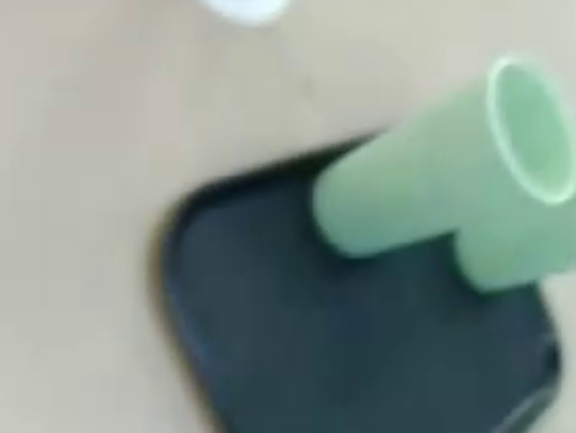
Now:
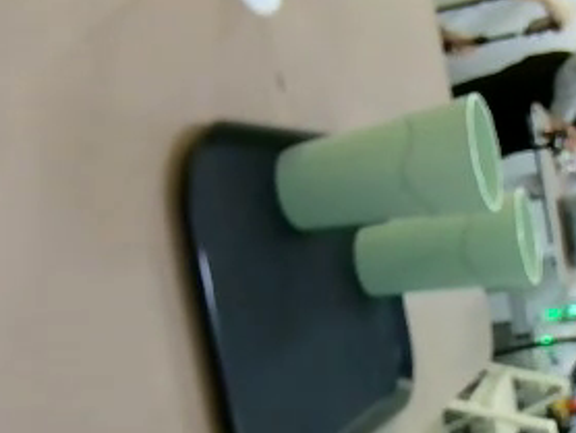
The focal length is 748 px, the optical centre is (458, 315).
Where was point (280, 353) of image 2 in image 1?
[356, 409]
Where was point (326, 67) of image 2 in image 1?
[379, 42]
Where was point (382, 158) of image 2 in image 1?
[406, 171]
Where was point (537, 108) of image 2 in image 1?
out of view
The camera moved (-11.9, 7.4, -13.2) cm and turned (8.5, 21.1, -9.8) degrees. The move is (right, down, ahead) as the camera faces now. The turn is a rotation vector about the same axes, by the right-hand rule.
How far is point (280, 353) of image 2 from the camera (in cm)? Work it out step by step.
Same point in image 1: (356, 409)
Lens distortion: small
Without the rotation = (356, 409) rotated by (-8.5, -21.1, 9.8) degrees = (9, 498)
Shift in x = 9 − 280 = -271 px
Pixels from centre = 9 − 458 = -449 px
Depth = (focal length × move right − pixels from centre × move ahead) ÷ shift = (748 × (-11.9) − (-449) × (-13.2)) ÷ (-271) = (-8901.2 − 5926.8) ÷ (-271) = -14828 ÷ (-271) = 54.7 cm
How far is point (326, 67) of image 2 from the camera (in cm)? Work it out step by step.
Same point in image 1: (379, 42)
Lens distortion: too large to triangulate
Estimated depth ≈ 69.3 cm
